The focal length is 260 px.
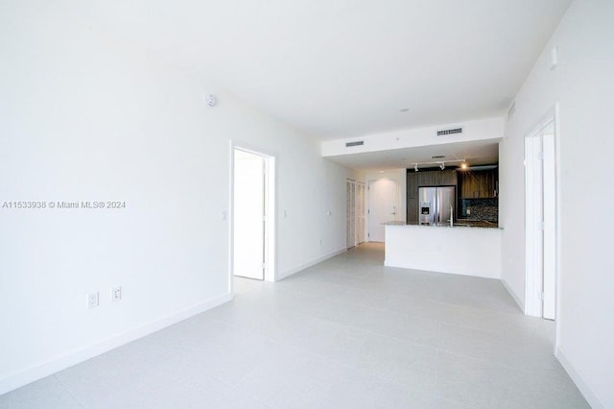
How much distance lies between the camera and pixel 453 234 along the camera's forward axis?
5016 mm

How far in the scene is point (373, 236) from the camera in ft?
30.0

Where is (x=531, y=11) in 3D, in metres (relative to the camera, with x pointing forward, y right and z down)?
(1.94, 1.69, -1.45)

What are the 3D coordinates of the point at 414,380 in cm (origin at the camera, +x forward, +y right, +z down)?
(187, 78, 127)

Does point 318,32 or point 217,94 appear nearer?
point 318,32

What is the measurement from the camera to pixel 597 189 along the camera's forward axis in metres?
1.56

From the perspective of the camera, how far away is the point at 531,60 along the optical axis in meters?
2.62

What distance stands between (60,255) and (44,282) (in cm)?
20

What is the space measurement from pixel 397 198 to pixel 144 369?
804 cm

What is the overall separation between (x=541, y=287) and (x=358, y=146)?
374cm

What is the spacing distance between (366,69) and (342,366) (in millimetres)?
2864

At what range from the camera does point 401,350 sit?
226cm

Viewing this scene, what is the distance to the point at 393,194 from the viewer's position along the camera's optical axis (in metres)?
8.74

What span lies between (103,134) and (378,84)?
2905 mm

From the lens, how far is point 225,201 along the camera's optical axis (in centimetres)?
344

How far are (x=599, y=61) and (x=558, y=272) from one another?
1.51 m

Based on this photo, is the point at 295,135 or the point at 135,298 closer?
the point at 135,298

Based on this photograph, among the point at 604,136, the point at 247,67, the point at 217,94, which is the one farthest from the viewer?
the point at 217,94

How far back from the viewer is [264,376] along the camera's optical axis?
191 cm

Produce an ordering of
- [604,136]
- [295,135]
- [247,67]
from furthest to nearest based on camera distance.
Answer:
[295,135] > [247,67] > [604,136]

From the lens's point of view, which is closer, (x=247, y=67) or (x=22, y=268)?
(x=22, y=268)

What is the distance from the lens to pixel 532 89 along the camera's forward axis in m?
2.73

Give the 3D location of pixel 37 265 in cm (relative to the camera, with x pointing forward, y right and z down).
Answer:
(188, -196, 44)
